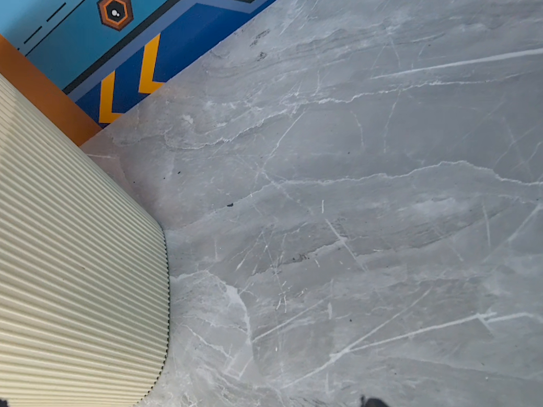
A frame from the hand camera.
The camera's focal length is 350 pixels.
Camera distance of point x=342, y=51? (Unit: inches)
15.6
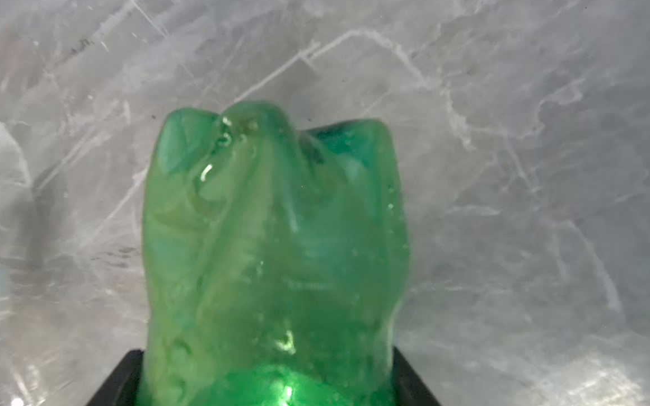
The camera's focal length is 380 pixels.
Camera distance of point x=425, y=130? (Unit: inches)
5.6
